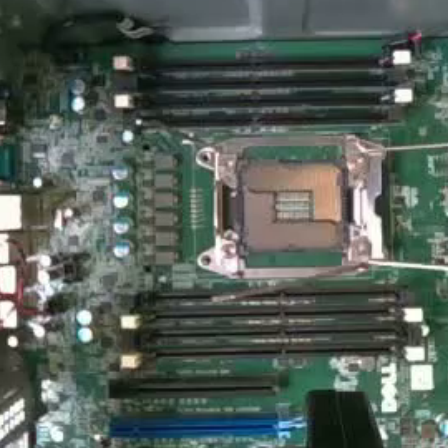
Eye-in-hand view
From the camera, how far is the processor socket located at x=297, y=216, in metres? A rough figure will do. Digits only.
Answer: 0.36
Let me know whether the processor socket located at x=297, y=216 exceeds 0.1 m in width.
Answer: nope
